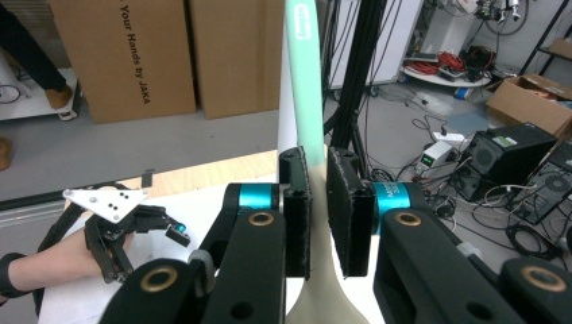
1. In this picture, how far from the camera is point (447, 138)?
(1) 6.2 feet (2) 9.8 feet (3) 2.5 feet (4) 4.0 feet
1
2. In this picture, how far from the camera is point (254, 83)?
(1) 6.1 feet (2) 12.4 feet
1
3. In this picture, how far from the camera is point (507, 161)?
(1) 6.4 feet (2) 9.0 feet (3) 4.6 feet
3
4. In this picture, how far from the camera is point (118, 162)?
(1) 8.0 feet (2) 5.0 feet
2
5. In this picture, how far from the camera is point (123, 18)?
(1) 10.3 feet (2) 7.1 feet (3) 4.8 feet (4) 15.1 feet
3
